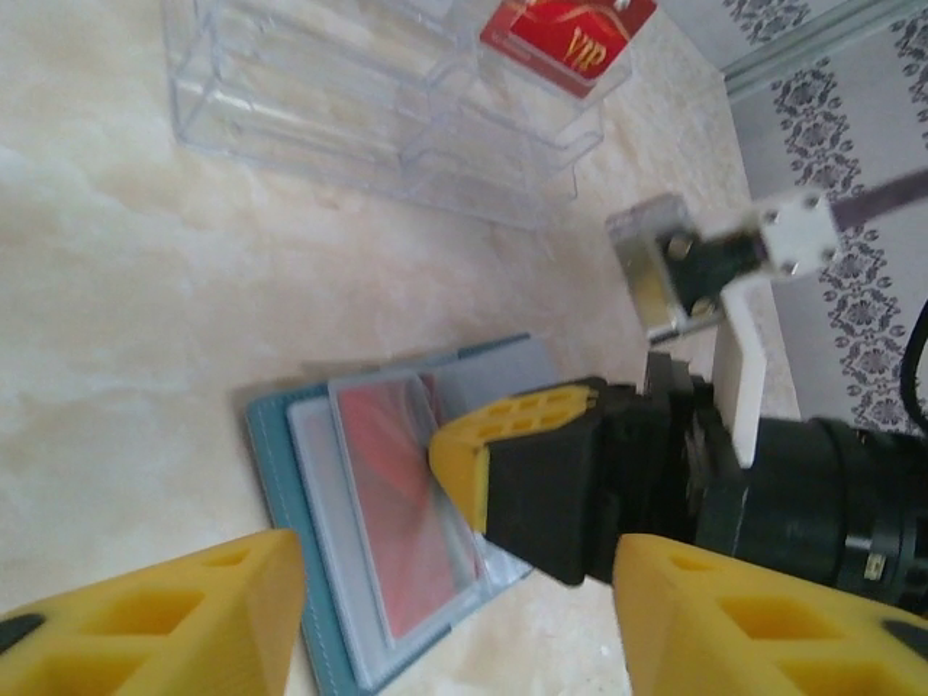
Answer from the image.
Prompt: Tell the distance of the fingers tips to the holder @ (x=276, y=442).
Response: 10.0cm in a straight line.

